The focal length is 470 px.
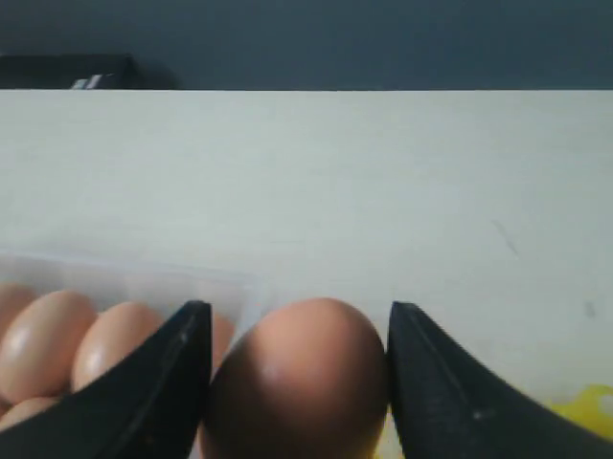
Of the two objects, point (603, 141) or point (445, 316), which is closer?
point (445, 316)

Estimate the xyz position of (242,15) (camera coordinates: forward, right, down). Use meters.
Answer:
(0.693, -0.091, -0.284)

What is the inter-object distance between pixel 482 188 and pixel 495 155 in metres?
0.031

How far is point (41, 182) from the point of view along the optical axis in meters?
0.378

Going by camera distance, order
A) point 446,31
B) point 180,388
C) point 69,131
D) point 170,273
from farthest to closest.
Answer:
point 446,31
point 69,131
point 170,273
point 180,388

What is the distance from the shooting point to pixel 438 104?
0.358 m

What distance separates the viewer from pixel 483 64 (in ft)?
2.108

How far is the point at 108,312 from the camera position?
24.1 cm

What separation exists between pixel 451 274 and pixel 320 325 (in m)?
0.182

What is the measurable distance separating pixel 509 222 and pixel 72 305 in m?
0.248

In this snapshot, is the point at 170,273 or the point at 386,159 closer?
the point at 170,273

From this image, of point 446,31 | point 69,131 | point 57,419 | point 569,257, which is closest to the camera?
point 57,419

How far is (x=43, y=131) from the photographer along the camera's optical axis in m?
0.418

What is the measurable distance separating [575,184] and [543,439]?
0.271m

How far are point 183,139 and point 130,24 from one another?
496 millimetres

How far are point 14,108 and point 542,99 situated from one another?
0.456 metres

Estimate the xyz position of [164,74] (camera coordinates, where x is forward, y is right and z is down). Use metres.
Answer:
(0.839, -0.249, -0.240)

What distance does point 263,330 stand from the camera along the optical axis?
0.363ft

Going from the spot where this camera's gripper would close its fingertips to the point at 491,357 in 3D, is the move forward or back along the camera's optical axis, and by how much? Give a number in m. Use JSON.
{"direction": "forward", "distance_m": 0.118}

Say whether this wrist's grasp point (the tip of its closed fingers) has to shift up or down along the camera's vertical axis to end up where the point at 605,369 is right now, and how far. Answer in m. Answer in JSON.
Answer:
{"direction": "down", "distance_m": 0.044}

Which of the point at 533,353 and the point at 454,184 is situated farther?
the point at 454,184

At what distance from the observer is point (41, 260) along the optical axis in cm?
26.1

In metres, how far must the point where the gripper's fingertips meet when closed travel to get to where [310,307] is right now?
0.010

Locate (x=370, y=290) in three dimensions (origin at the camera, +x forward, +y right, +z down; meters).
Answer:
(0.272, 0.038, 0.046)

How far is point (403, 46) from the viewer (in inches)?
25.72

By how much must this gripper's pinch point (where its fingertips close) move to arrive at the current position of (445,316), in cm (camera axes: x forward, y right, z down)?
(13.5, 7.6, 2.5)

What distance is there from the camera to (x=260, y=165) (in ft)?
1.147
